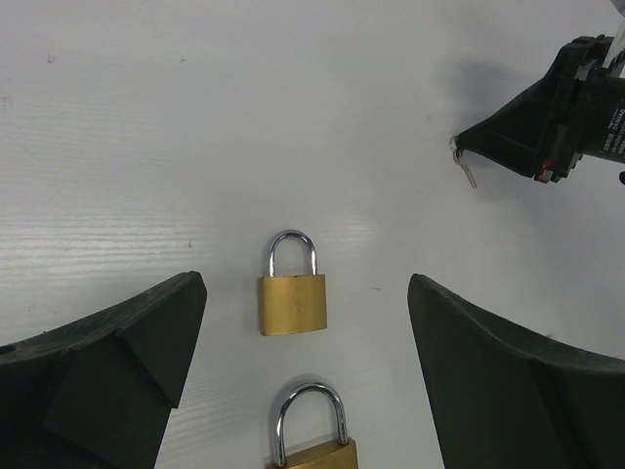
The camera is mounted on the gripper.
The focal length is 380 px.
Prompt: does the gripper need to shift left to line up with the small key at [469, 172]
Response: No.

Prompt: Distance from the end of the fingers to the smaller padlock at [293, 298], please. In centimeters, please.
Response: About 11.7 cm.

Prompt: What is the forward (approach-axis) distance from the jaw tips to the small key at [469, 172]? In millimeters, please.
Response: About 208 mm.

